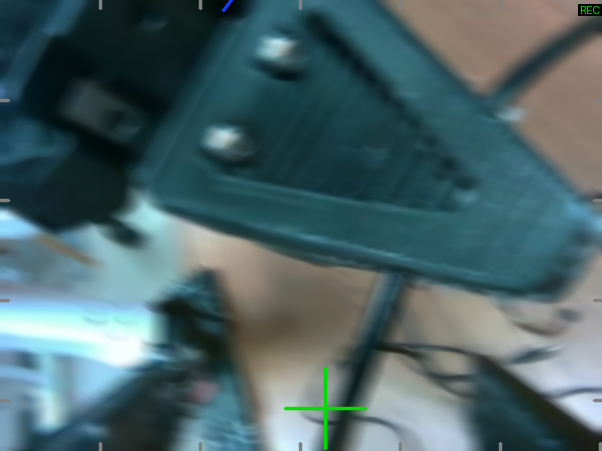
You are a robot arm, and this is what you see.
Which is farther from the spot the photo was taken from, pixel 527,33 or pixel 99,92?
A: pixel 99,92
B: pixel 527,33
B

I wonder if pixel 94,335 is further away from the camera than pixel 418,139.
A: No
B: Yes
B

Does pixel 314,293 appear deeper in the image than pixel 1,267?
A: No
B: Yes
A

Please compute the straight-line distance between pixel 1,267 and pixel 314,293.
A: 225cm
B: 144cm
A

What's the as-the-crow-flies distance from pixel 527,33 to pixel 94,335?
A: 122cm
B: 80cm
B

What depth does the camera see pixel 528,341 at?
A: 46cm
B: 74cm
A

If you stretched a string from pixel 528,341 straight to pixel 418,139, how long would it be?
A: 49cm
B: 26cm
A

